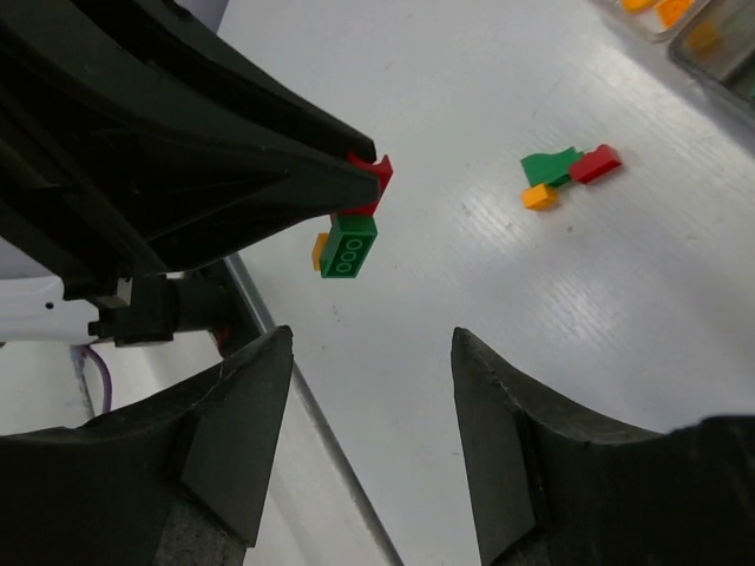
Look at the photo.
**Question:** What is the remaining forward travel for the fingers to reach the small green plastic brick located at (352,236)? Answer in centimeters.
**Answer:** ~4.8 centimeters.

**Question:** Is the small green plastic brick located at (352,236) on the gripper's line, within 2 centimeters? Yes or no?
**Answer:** Yes.

